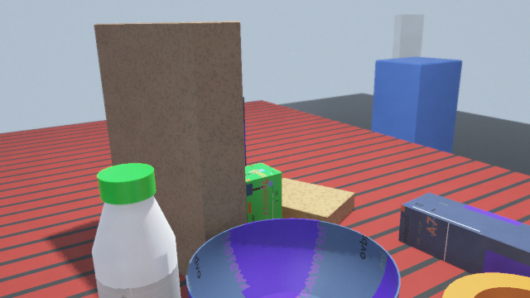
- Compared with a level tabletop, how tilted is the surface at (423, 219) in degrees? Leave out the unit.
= 90
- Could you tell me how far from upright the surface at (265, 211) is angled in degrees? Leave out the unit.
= 0
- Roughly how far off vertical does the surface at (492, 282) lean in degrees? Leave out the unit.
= 90
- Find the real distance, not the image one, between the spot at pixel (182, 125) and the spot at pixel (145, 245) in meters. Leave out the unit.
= 0.127
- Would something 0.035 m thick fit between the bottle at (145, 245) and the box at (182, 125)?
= Yes
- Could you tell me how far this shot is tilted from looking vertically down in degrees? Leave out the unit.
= 73
